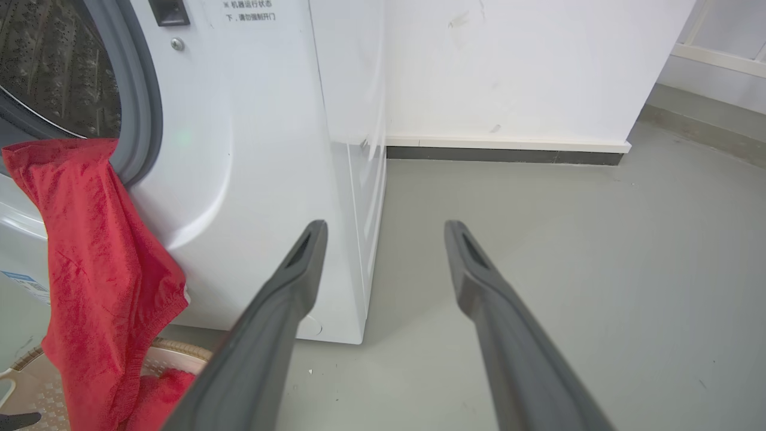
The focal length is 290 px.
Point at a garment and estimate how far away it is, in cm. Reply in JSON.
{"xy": [118, 280], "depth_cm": 30.4}
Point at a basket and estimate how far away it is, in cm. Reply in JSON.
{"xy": [166, 358], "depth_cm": 37.0}
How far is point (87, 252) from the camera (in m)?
0.304
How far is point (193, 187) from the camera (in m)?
0.297
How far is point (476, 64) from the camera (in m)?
0.729
